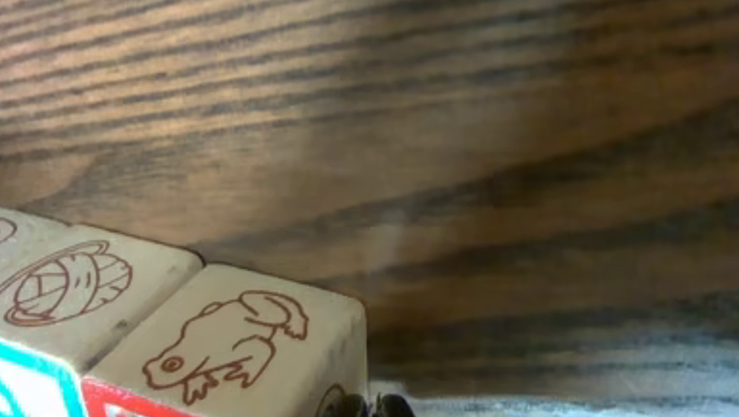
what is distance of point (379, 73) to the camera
0.080 m.
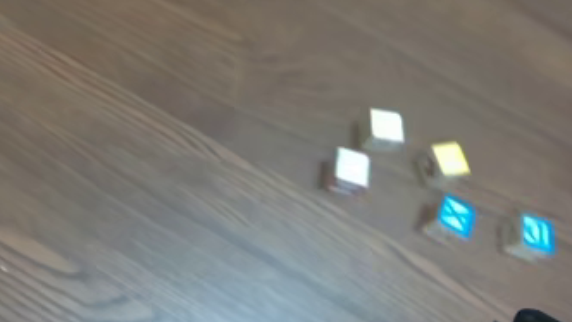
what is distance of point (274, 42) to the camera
0.580 m.
